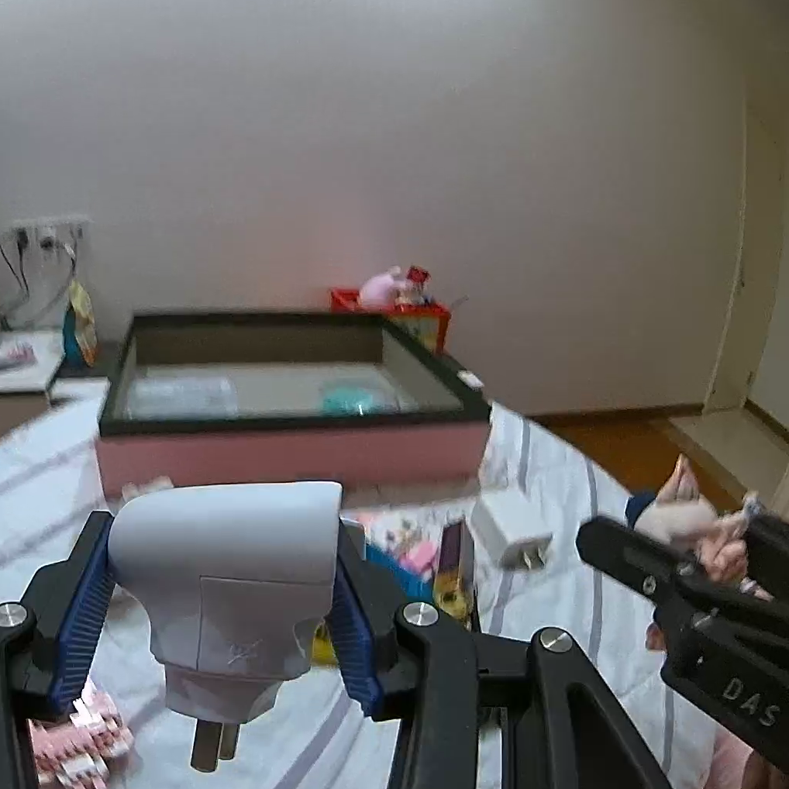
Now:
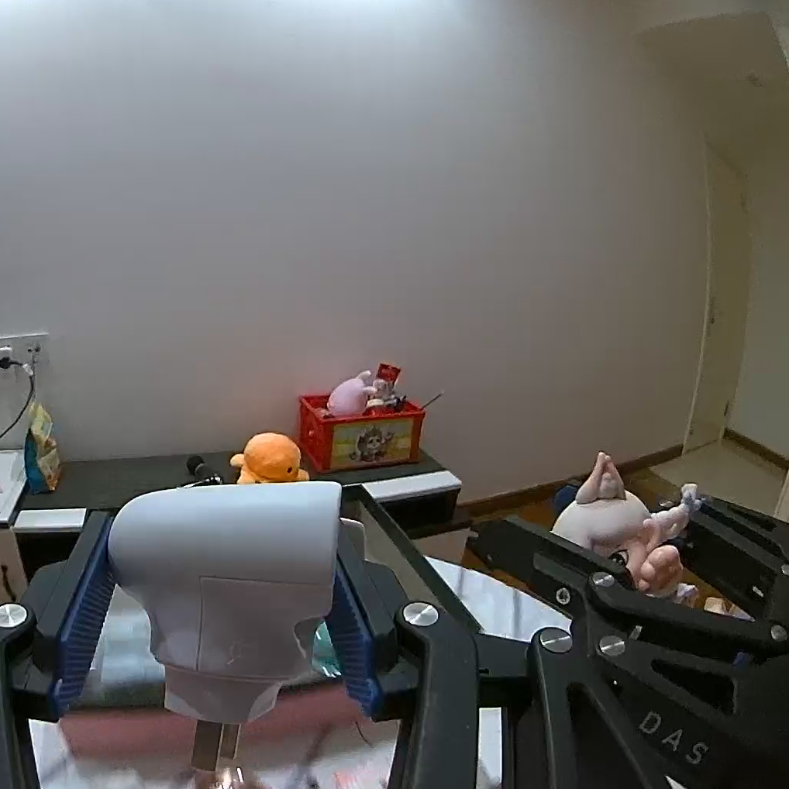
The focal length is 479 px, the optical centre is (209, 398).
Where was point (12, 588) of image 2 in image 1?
hidden
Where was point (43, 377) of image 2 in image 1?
[83, 259]
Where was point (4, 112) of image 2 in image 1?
[51, 16]
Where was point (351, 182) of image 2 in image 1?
[387, 91]
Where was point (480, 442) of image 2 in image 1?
[504, 356]
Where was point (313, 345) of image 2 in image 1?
[345, 240]
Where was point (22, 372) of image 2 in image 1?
[63, 253]
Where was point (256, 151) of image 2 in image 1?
[295, 56]
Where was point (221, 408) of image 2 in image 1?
[254, 294]
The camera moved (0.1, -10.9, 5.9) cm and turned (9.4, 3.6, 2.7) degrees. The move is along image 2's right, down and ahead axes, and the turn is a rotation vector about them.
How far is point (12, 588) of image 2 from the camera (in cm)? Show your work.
In image 1: hidden, so can't triangulate
Depth by eye: about 106.2 cm
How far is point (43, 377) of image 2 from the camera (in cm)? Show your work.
In image 1: (83, 259)
Lens distortion: too large to triangulate
Depth by eye: about 130.6 cm
